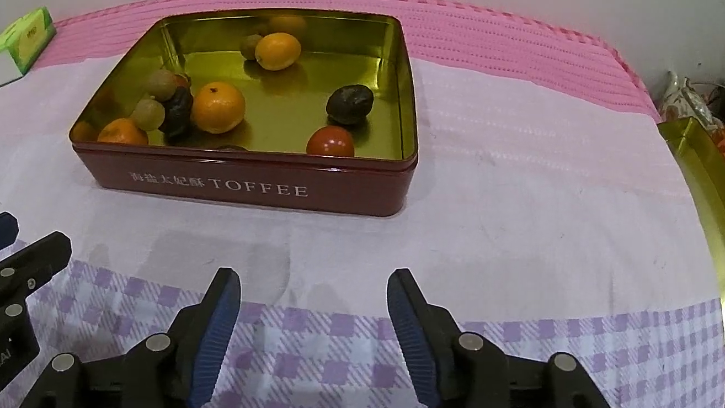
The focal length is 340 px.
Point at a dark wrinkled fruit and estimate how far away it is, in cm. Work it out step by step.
Pixel: (350, 104)
Opposite edges: (331, 94), (369, 113)
Span in the image = sqrt((369 - 331)^2 + (113 - 94)^2) = 42 px
True span ≈ 3.1 cm
Depth = focal length * true span / span in the image = 340 * 3.1 / 42 = 25.1 cm
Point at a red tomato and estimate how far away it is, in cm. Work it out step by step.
Pixel: (331, 139)
Opposite edges: (309, 139), (352, 142)
Span in the image = sqrt((352 - 309)^2 + (142 - 139)^2) = 43 px
True span ≈ 2.8 cm
Depth = focal length * true span / span in the image = 340 * 2.8 / 43 = 22.1 cm
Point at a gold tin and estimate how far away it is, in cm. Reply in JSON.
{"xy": [347, 49], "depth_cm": 30.4}
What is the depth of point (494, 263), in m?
0.188
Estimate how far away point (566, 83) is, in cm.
29.9
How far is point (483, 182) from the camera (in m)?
0.223
